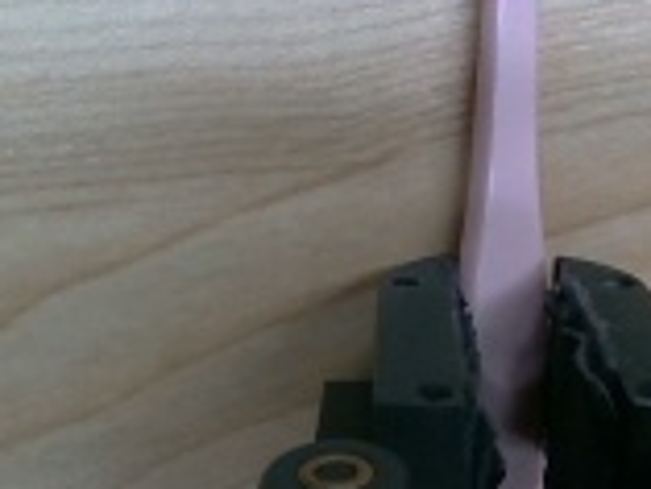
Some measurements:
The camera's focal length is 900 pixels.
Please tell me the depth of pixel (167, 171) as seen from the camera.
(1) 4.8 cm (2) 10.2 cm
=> (2)
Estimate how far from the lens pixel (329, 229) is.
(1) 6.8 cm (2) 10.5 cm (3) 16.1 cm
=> (2)
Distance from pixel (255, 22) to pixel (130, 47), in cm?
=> 1.3 cm
